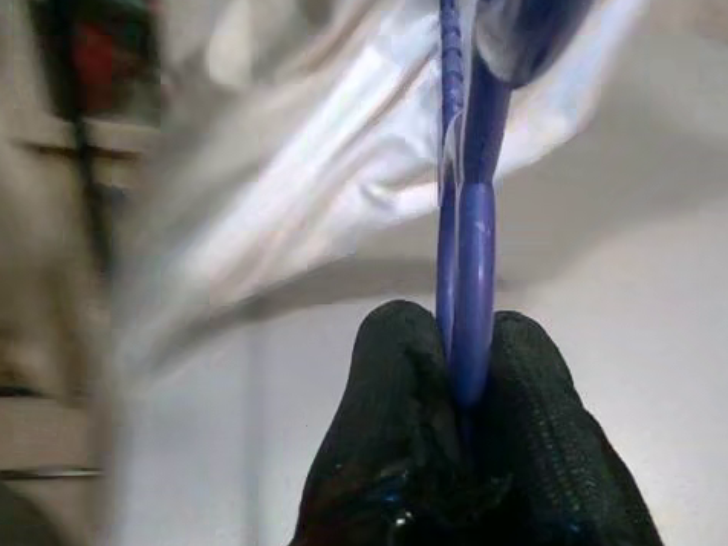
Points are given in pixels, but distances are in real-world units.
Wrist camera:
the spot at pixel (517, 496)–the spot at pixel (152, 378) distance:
17.5 cm
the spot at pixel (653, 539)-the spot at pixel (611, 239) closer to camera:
The spot at pixel (653, 539)
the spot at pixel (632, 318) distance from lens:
26.7 cm
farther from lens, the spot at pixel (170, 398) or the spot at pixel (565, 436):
The spot at pixel (170, 398)
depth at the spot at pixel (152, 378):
21.2 cm
